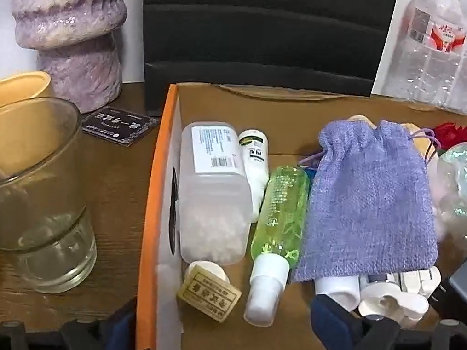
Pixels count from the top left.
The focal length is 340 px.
**Question:** Suppose the picture is mirrored left-to-right. Is the purple drawstring pouch then to the right or left of the green spray bottle seen at (276, 222)?
**Answer:** Left.

**Question:** If a level laser beam moves upward across the image from its bottom, which of the purple drawstring pouch or the purple vase does it cross first?
**Answer:** The purple drawstring pouch.

**Question:** If I'm looking into the lens and want the purple vase moved next to the green spray bottle seen at (276, 222), do I move it to my left or right?
**Answer:** Left.

**Question:** Someone told to hand over the right one of the purple drawstring pouch and the purple vase, as seen in this photo, gives the purple drawstring pouch. Was that wrong?
**Answer:** No.

